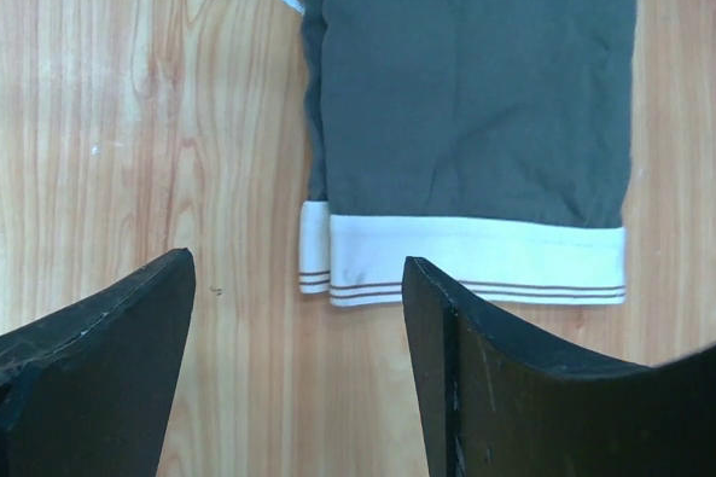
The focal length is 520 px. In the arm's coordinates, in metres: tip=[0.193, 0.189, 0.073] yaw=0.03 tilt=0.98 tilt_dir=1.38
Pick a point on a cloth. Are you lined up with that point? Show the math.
Cloth: at (470, 25)
Where the gripper would land if it went straight down: (257, 259)
Offset right in the picture: about 0.093 m
Offset up in the picture: about 0.102 m
Picture right, in the arm's axes = (cos(yaw), sin(yaw)) = (cos(0.03), sin(0.03)) = (1.000, 0.030)
Picture up, in the arm's axes = (-sin(yaw), cos(yaw)) = (-0.030, 1.000)
Move = offset right * picture right + offset up * picture up = 0.093 * (1.000, 0.030) + 0.102 * (-0.030, 1.000) = (0.090, 0.105) m
Goal = tip + move = (0.193, 0.189) + (0.090, 0.105) = (0.283, 0.294) m
Length of the move = sqrt(0.090^2 + 0.105^2) = 0.138 m
Lined up (within 0.02 m)? 0.138 >= 0.02, so no
